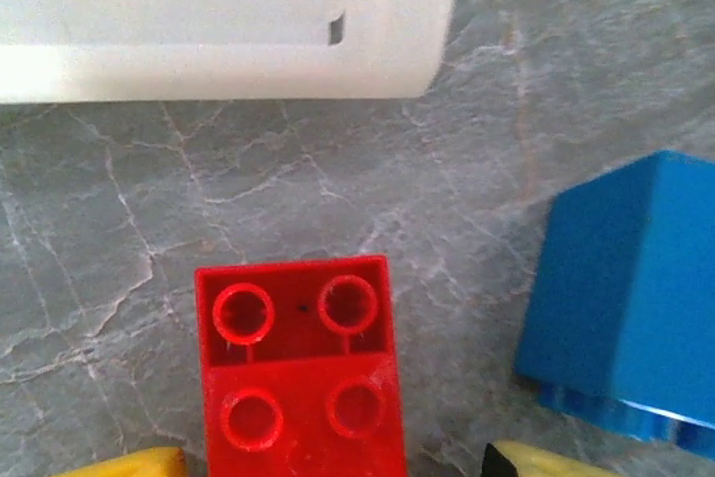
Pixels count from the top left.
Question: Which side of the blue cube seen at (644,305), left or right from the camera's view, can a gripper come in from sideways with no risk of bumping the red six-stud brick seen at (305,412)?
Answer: right

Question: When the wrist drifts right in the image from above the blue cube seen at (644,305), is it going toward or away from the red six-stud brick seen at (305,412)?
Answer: away from

